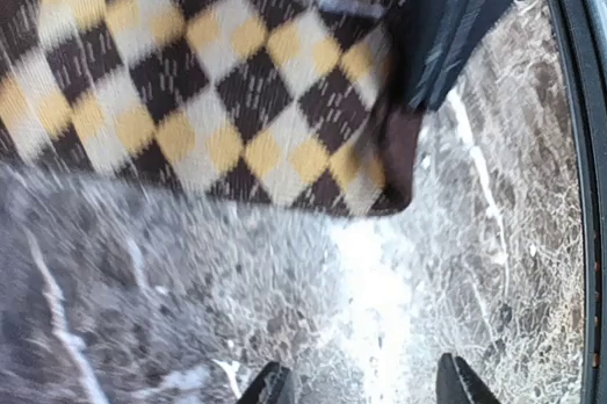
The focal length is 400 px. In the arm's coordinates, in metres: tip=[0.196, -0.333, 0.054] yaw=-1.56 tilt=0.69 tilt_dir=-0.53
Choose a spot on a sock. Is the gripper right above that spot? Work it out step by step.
Sock: at (217, 84)
Going straight down, the gripper lands at: (320, 340)
Offset right in the image ≈ -0.037 m
Offset up in the image ≈ 0.087 m
Image right, in the arm's axes = (cos(yaw), sin(yaw)) = (cos(-1.56), sin(-1.56)) = (0.011, -1.000)
Image up, in the arm's axes = (-sin(yaw), cos(yaw)) = (1.000, 0.011)
Move = offset right × image right + offset up × image up = -0.037 × (0.011, -1.000) + 0.087 × (1.000, 0.011) = (0.087, 0.038) m
Goal = tip + move = (0.196, -0.333) + (0.087, 0.038) = (0.283, -0.295) m
Distance to move = √(0.087² + 0.038²) = 0.095 m
Lined up (within 0.02 m)? 0.095 ≥ 0.02, so no
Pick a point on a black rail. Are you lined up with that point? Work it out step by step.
Black rail: at (599, 188)
Going straight down, the gripper lands at: (320, 340)
Offset right in the image ≈ 0.164 m
Offset up in the image ≈ 0.055 m
Image right, in the arm's axes = (cos(yaw), sin(yaw)) = (cos(-1.56), sin(-1.56)) = (0.011, -1.000)
Image up, in the arm's axes = (-sin(yaw), cos(yaw)) = (1.000, 0.011)
Move = offset right × image right + offset up × image up = 0.164 × (0.011, -1.000) + 0.055 × (1.000, 0.011) = (0.057, -0.163) m
Goal = tip + move = (0.196, -0.333) + (0.057, -0.163) = (0.253, -0.496) m
Distance to move = √(0.057² + (-0.163)²) = 0.173 m
Lined up (within 0.02 m)? 0.173 ≥ 0.02, so no
